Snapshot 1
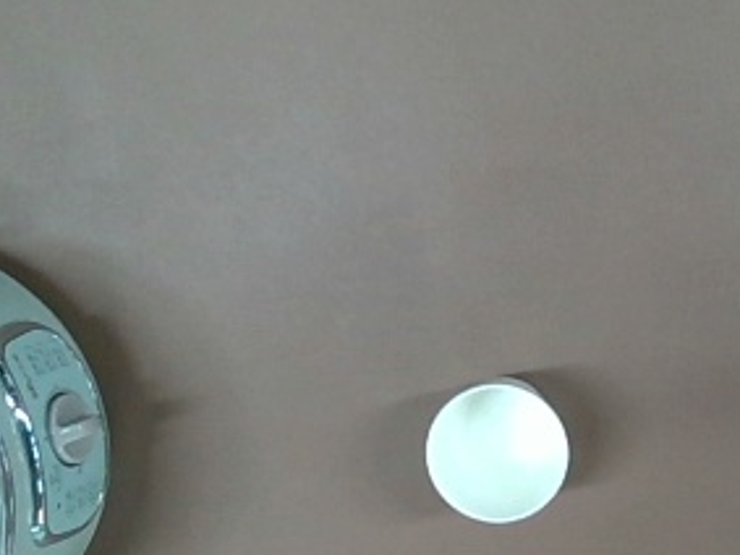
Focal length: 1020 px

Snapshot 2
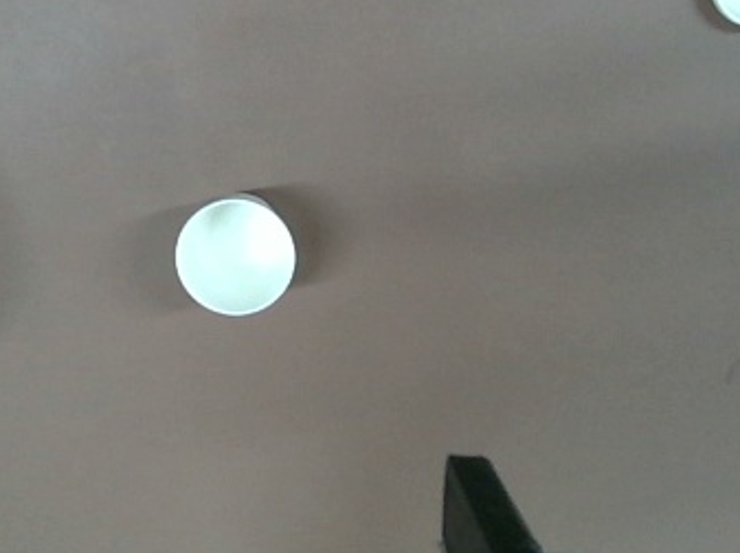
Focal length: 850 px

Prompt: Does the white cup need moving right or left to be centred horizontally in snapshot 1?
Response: Left

